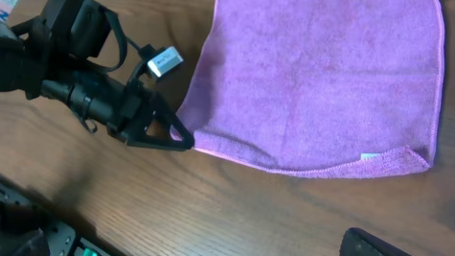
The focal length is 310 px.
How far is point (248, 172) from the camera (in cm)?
37.2
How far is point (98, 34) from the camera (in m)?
0.343
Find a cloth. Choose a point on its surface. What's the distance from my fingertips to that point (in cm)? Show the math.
Where the fingertips would meet: at (190, 254), depth ≈ 9.5 cm
Cloth: at (311, 104), depth ≈ 36.3 cm
Forward = object depth − fingertip depth = 36.3 − 9.5 = 26.8 cm
Right of the fingertips ≈ 14.2 cm
Down from the fingertips ≈ -7.6 cm
Distance = √(forward² + right² + down²) = √(26.8² + 14.2² + (-7.6)²) = 31.3 cm
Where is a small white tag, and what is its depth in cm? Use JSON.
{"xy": [367, 155], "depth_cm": 31.3}
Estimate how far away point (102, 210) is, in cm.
45.8
